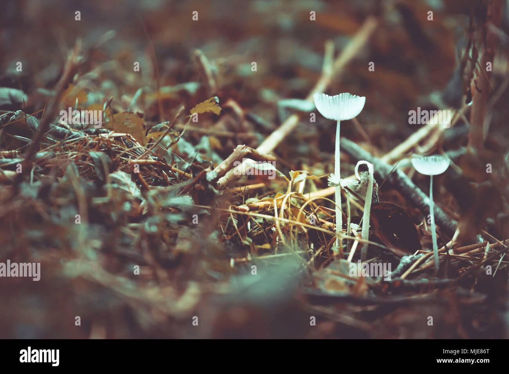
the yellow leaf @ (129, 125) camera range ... 10.4 in.
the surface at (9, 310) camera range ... 7.0 in.
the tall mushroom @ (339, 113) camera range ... 9.1 in.
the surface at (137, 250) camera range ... 8.0 in.
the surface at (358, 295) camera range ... 7.9 in.
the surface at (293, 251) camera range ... 9.0 in.
